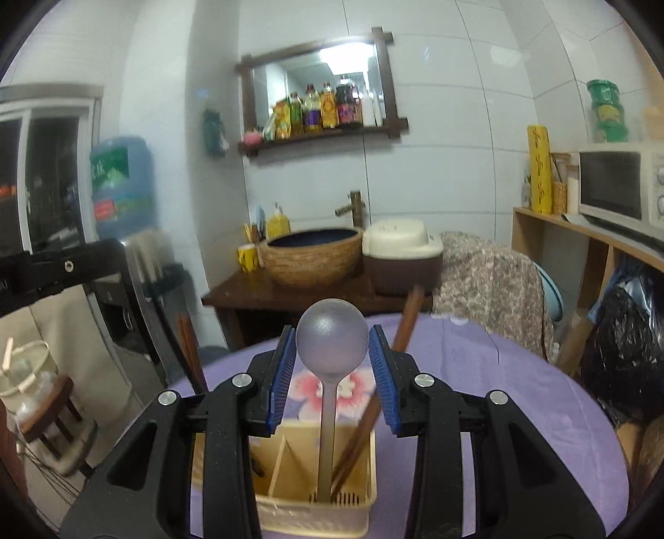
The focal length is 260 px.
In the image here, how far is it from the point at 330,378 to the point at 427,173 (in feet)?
3.525

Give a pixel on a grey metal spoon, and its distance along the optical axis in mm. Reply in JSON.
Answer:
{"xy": [330, 353], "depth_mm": 118}

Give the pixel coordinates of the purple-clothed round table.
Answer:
(553,408)

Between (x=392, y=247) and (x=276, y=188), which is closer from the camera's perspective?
(x=392, y=247)

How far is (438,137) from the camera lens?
3.055ft

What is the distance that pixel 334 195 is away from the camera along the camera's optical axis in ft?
3.624

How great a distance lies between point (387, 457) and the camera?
0.819 ft

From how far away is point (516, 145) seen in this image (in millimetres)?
849

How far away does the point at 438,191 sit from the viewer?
3.310 ft

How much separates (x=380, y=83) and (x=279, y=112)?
463 millimetres

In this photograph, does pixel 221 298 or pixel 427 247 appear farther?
pixel 221 298

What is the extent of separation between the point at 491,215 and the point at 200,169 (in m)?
1.251

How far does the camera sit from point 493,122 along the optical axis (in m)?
0.842

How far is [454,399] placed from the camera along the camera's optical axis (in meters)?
0.064

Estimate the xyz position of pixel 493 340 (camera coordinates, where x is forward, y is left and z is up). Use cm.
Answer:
(42.0, -31.9, -14.4)

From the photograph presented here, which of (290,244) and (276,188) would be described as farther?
(276,188)

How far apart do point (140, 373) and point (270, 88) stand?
1440mm

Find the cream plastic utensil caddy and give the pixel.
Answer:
(316, 510)

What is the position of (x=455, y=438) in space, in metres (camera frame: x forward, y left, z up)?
(0.049, -0.031, -0.044)

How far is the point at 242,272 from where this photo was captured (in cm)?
107.9

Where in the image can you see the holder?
[357,514]
